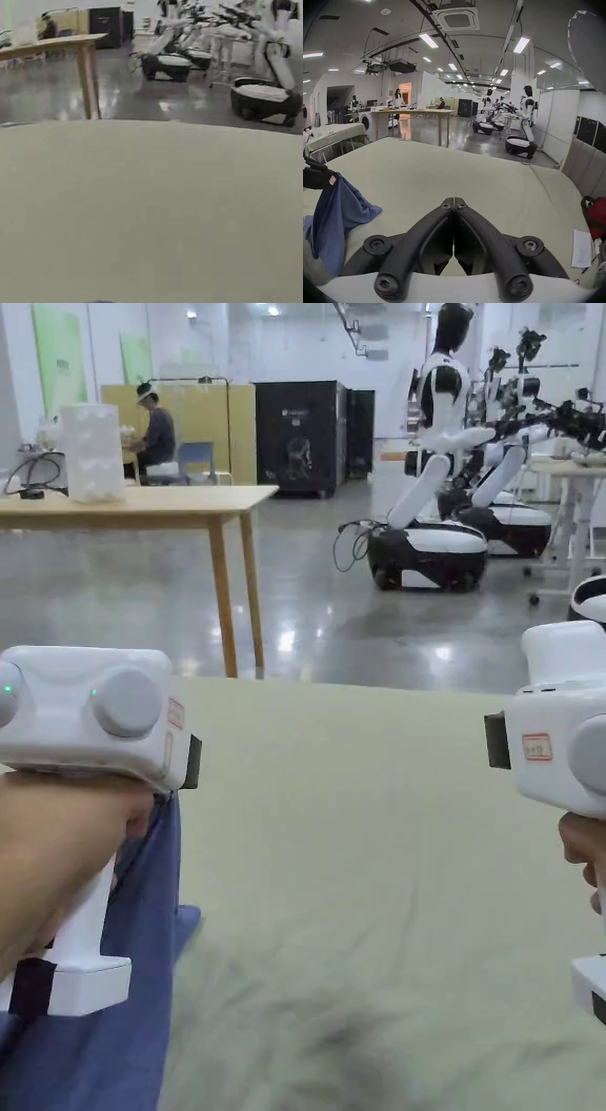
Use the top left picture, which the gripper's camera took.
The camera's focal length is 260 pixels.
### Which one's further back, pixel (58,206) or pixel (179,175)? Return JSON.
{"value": "pixel (179,175)"}

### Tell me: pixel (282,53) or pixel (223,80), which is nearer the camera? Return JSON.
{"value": "pixel (282,53)"}

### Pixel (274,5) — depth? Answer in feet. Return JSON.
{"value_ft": 6.5}

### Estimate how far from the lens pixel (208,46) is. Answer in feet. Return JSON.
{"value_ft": 16.0}

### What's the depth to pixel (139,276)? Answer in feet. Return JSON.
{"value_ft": 1.2}

